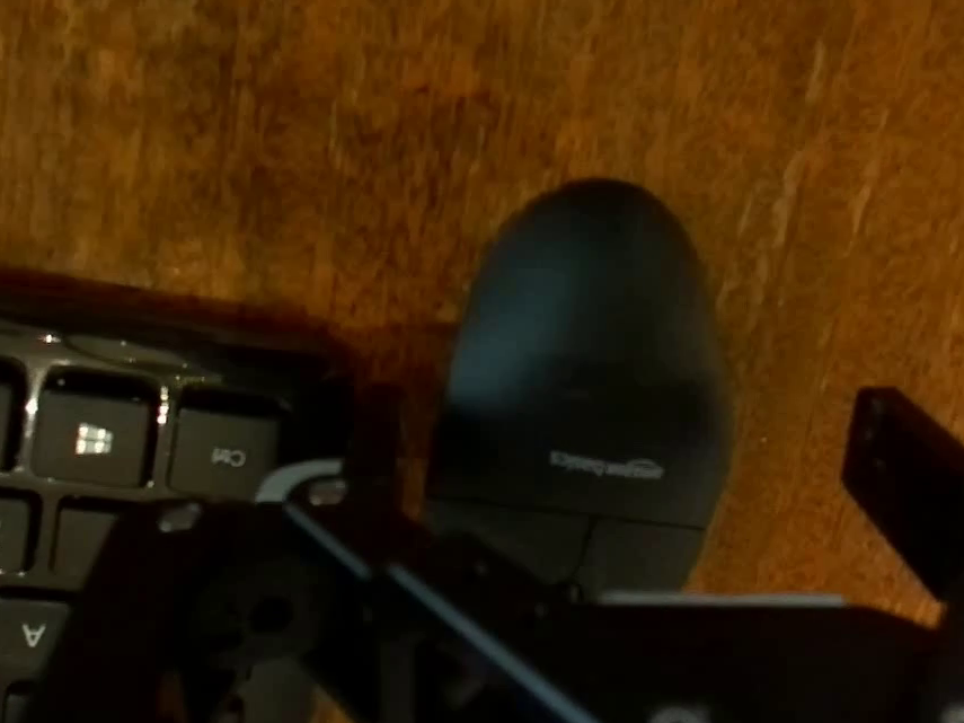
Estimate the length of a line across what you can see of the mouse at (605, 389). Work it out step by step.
Physical size ≈ 5.7 cm
Edges: (451, 353), (731, 419)
Size in pixels = √((731 - 451)² + (419 - 353)²) = 288 px
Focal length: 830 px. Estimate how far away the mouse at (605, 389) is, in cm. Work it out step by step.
Depth = focal length × physical size / size in pixels = 830 × 5.7 / 288 = 16.4 cm
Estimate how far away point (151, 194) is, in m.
0.159
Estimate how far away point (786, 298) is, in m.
0.183
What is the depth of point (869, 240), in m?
0.183
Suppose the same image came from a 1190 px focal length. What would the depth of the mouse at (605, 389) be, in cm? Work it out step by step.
Depth = focal length × physical size / size in pixels = 1190 × 5.7 / 288 = 23.6 cm
